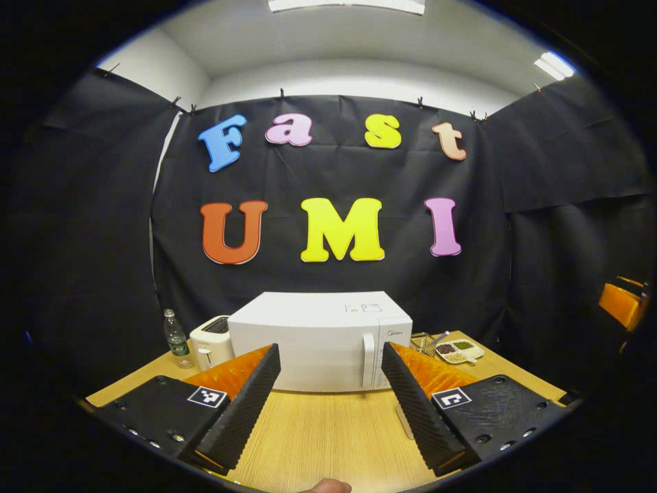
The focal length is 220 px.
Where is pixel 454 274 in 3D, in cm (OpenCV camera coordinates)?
(54.8, 13.6, 83.3)

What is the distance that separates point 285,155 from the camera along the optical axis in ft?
2.93

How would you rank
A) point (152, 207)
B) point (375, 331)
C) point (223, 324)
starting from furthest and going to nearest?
point (152, 207) → point (223, 324) → point (375, 331)

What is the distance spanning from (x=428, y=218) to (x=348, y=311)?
2.007 feet

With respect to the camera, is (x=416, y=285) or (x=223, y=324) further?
(x=416, y=285)

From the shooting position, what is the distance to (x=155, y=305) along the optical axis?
0.73m

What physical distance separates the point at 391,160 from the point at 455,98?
0.89m

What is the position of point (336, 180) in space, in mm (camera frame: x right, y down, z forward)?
(32, -321, 898)

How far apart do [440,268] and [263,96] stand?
1.35 m

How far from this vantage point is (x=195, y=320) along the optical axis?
800 mm

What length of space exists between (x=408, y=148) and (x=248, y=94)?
3.186 feet

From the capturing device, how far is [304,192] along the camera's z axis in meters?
0.89

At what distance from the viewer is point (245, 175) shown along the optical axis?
0.88 meters

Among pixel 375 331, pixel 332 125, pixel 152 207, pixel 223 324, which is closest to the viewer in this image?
pixel 375 331

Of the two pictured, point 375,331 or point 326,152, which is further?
point 326,152

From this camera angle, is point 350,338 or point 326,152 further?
point 326,152

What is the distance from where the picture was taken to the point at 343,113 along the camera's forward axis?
919 mm

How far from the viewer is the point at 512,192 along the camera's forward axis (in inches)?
30.19

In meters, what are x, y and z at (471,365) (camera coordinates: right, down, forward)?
(0.420, 0.402, 0.450)

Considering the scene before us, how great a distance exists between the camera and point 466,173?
0.85 meters

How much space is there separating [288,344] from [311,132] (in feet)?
3.23

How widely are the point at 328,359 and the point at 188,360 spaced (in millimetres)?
436

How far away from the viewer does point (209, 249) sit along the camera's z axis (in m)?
0.82
